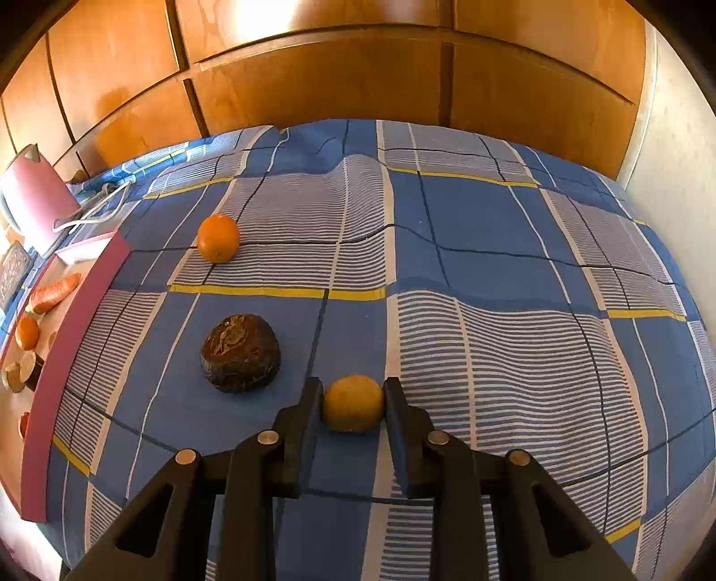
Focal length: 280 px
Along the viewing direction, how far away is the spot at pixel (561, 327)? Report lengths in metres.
0.134m

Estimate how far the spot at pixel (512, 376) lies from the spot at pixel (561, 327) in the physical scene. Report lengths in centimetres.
5.8cm

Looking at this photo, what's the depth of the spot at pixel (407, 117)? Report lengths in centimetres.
32.1cm

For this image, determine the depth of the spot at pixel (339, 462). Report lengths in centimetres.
10.5cm

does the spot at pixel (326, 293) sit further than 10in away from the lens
nope

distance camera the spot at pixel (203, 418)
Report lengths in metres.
0.119m

